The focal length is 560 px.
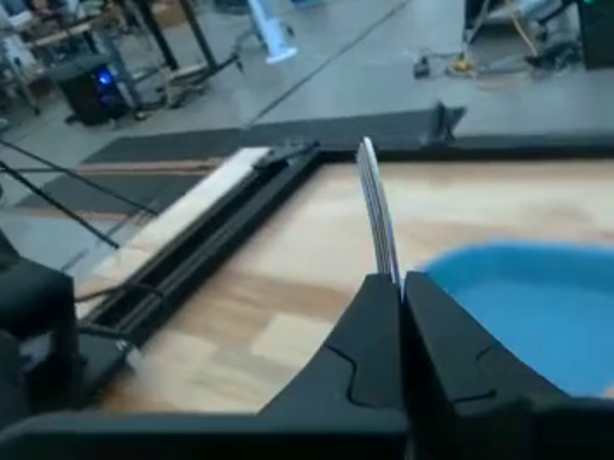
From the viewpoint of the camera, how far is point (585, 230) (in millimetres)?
366

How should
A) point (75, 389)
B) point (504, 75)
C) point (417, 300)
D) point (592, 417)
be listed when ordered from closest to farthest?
point (592, 417) < point (417, 300) < point (75, 389) < point (504, 75)

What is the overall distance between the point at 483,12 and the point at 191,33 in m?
2.943

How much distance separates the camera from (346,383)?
6.4cm

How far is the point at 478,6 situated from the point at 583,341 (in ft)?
11.473

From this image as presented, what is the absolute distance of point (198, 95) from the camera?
4.513 metres

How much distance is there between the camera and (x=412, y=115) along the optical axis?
9.047 feet

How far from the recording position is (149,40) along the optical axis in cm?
496.1

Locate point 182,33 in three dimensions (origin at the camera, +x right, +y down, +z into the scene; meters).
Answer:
(-1.164, -1.840, 5.234)

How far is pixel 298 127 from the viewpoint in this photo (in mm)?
3189

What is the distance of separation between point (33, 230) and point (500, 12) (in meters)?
3.016

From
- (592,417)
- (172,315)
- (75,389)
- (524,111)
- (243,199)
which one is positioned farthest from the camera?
(524,111)

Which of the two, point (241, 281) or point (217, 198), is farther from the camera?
point (217, 198)

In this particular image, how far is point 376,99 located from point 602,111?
1.253 m

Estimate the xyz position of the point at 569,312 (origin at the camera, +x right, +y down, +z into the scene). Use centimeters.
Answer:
(14.9, 4.6, 31.5)

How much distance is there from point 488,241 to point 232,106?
3759 millimetres

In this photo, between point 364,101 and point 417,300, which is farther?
point 364,101

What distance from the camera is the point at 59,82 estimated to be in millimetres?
4567

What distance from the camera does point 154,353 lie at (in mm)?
426

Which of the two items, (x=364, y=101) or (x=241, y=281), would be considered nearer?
(x=241, y=281)

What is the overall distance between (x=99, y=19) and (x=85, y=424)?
5146 mm

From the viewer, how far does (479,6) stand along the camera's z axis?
334.5 cm

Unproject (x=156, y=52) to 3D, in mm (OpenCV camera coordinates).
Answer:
(-1337, -1581, 4991)
